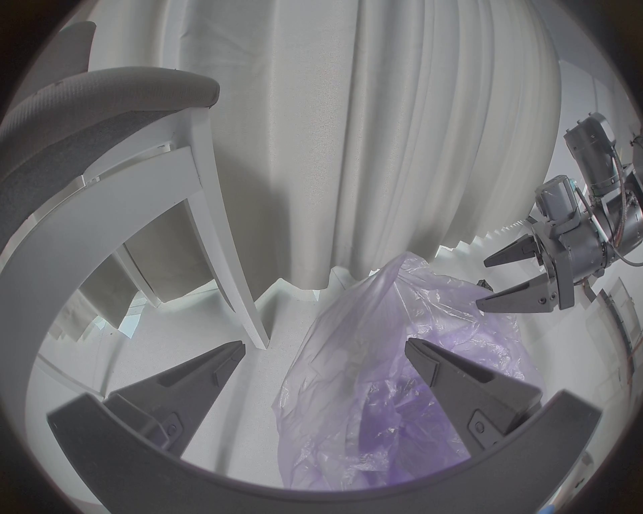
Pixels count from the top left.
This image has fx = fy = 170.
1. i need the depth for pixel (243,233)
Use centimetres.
32.0 centimetres.
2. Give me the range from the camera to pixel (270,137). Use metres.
0.271 metres.
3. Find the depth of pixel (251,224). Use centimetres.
33.0 centimetres.
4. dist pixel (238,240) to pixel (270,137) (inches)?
8.0 inches.
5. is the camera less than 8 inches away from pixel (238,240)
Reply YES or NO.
NO.
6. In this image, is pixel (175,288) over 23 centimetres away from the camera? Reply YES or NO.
YES.
